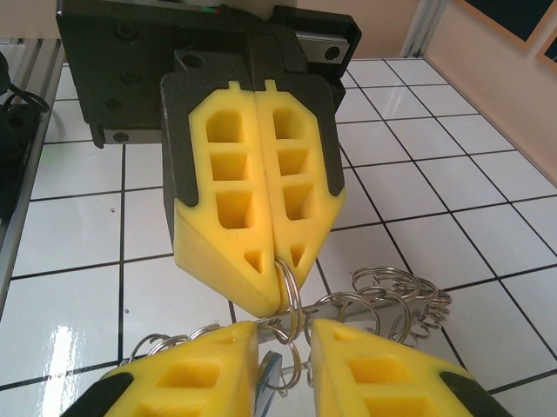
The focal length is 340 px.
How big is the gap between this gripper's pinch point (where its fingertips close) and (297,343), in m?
0.24

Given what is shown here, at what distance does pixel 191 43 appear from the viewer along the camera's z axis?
4.22 inches

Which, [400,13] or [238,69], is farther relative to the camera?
[400,13]

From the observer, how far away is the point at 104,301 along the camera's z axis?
0.32 metres

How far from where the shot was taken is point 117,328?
30.4cm

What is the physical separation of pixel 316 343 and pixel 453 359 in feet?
1.01

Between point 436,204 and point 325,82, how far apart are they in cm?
39.4

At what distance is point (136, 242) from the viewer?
36.3 cm

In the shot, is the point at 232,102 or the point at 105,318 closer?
the point at 232,102

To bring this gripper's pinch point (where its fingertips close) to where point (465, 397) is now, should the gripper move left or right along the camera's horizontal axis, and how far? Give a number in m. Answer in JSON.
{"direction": "right", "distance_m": 0.029}

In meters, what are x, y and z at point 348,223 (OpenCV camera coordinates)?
(0.085, 0.014, 0.414)

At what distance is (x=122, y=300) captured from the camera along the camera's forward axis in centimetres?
32.1

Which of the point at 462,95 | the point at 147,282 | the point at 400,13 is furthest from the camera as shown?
the point at 400,13

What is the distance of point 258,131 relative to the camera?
0.10m

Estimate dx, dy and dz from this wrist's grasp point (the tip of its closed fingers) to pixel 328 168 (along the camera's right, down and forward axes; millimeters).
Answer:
(13, -48, 11)

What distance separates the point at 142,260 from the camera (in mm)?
350

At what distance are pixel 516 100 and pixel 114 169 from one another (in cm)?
65.4

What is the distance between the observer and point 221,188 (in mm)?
92

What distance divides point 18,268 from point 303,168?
348mm

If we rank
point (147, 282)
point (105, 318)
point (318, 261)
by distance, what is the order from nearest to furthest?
point (105, 318) → point (147, 282) → point (318, 261)

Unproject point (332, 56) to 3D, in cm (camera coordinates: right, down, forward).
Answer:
(2.2, -6.3, 13.8)

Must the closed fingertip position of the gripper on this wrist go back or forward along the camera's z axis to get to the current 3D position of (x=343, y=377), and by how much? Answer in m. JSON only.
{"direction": "back", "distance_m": 0.031}

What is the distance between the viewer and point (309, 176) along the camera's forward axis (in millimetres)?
101

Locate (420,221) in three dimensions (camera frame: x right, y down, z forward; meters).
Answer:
(0.179, 0.012, 0.430)

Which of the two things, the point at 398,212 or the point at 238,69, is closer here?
the point at 238,69

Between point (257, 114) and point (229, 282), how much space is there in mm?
49

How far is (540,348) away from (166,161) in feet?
1.34
